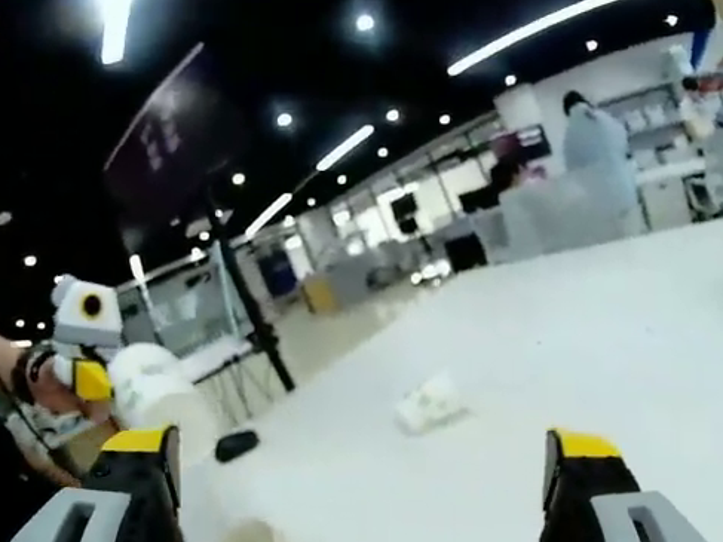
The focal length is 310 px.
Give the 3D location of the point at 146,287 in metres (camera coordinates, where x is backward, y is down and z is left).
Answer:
(-4.738, 0.228, 3.884)

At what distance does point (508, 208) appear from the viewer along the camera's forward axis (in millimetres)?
1057

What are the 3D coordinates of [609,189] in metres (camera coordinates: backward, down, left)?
(-0.769, -0.284, -0.805)

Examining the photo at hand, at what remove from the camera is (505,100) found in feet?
13.724

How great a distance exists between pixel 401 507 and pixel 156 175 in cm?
85.9

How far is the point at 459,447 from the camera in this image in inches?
12.48

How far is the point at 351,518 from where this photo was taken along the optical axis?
0.851ft

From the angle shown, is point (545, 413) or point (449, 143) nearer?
point (545, 413)

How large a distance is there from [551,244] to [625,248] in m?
0.306

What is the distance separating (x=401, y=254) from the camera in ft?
17.911

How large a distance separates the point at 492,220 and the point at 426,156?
12.784 feet

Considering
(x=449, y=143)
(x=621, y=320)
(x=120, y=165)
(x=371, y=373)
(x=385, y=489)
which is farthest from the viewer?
(x=449, y=143)

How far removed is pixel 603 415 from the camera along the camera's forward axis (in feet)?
0.795

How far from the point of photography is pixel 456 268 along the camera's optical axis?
4.548m

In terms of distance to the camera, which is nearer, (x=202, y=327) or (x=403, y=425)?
(x=403, y=425)

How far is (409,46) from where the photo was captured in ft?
9.315

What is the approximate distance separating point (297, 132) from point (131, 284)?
13.338 feet

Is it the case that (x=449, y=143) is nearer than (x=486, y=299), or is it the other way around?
(x=486, y=299)

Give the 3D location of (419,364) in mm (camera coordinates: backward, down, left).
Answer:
(-594, 183, -115)

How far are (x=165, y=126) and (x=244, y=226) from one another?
15.991 feet

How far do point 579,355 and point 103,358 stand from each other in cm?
59.9

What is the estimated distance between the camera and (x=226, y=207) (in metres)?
5.150

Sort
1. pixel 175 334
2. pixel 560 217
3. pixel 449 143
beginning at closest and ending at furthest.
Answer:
1. pixel 560 217
2. pixel 175 334
3. pixel 449 143
